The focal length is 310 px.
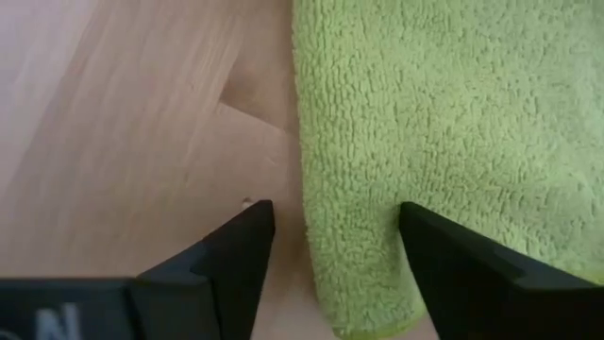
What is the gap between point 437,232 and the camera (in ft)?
0.282

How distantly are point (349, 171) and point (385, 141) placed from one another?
18 millimetres

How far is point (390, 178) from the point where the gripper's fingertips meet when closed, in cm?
2.6

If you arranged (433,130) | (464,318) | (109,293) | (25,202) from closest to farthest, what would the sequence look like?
(109,293)
(464,318)
(25,202)
(433,130)

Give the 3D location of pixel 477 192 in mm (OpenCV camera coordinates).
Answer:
(66, 8, 115)

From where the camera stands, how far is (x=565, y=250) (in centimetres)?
12.2

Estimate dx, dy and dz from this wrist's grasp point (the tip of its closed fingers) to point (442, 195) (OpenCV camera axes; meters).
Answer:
(0.042, -0.009, 0.006)

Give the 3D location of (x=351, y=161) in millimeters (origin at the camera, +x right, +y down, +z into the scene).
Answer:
(17, -3, 103)

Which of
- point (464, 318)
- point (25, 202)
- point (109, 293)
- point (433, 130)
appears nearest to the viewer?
point (109, 293)

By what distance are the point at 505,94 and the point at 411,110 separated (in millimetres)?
39

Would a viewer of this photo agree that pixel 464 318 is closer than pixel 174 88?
Yes

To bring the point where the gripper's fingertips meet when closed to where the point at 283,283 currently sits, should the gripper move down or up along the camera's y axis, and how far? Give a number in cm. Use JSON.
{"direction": "down", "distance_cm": 2.1}

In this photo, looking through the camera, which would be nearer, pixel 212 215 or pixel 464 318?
pixel 464 318

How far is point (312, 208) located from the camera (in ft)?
0.338

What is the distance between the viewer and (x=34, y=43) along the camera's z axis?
8.9 centimetres

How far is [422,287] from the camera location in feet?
0.278

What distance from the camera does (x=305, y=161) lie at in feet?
0.342

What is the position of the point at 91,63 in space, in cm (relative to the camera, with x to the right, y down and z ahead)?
(-6.4, -3.2, 9.2)

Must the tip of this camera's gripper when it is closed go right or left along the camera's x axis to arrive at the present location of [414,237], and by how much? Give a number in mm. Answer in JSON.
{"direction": "right", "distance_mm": 22}

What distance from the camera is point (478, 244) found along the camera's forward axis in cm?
7.6

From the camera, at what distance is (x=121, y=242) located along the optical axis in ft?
0.311

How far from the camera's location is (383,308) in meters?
0.109

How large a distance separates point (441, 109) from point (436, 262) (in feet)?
0.197

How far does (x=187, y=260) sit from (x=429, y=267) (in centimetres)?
6.1

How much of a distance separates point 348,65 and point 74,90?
86 mm

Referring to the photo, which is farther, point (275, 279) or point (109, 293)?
point (275, 279)
